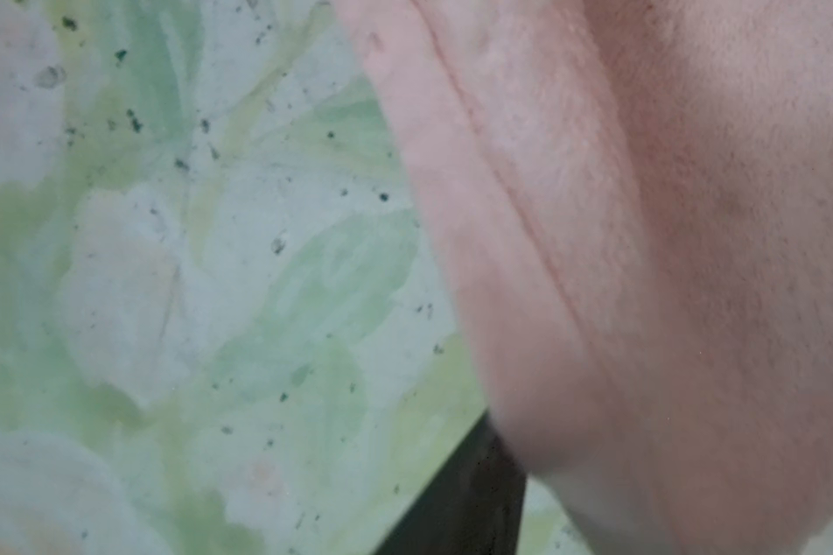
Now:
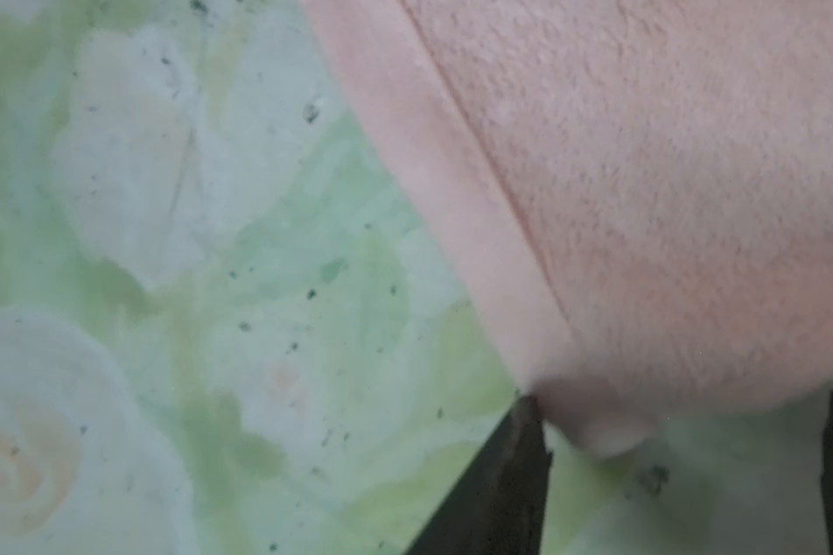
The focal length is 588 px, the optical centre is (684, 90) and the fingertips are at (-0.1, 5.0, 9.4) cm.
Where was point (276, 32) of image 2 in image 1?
[247, 182]
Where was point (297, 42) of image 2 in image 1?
[264, 188]
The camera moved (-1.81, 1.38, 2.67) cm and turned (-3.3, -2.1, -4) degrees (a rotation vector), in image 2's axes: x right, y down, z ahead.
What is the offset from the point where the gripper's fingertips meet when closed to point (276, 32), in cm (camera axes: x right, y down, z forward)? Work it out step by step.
Same point in image 1: (247, 182)
Lens distortion: small, but non-square pixels can throw off triangulation
Estimated depth ≈ 10.2 cm
Right of the camera = (x - centre x) × depth / focal length = (276 - 684) × 10.2 / 588 = -7.1 cm
Down from the camera = (y - centre y) × depth / focal length = (32 - 90) × 10.2 / 588 = -1.0 cm
From the fingertips = (right, down, depth) - fingertips = (-7.1, -1.0, 10.2) - (-0.1, 5.0, 9.4) = (-7.0, -6.0, 0.8) cm
Between the fingers? no
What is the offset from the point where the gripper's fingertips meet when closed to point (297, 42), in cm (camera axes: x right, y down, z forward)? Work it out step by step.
Same point in image 1: (264, 188)
Lens distortion: small, but non-square pixels can throw off triangulation
Estimated depth ≈ 10.2 cm
Right of the camera = (x - centre x) × depth / focal length = (297 - 684) × 10.2 / 588 = -6.7 cm
Down from the camera = (y - centre y) × depth / focal length = (42 - 90) × 10.2 / 588 = -0.8 cm
From the fingertips = (right, down, depth) - fingertips = (-6.7, -0.8, 10.2) - (-0.1, 5.0, 9.4) = (-6.6, -5.8, 0.8) cm
Between the fingers? no
